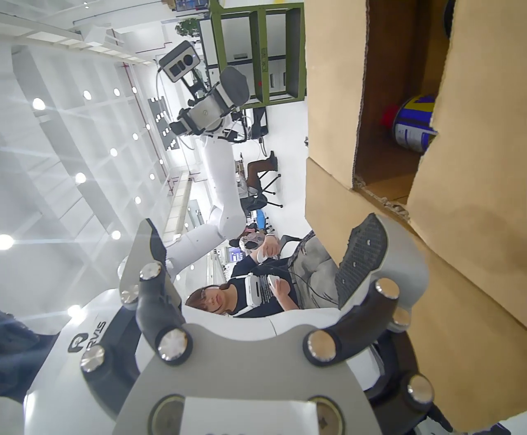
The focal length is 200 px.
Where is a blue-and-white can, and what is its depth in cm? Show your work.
Location: (411, 125)
Opposite edges: (412, 97), (414, 151)
Size in the image = √((414 − 412)² + (151 − 97)²) = 54 px
Real size ≈ 6.1 cm
Depth = focal length × real size / size in the image = 200 × 6.1 / 54 = 22.6 cm
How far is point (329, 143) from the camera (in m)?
0.223
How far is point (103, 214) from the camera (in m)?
4.256
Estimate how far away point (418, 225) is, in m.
0.129
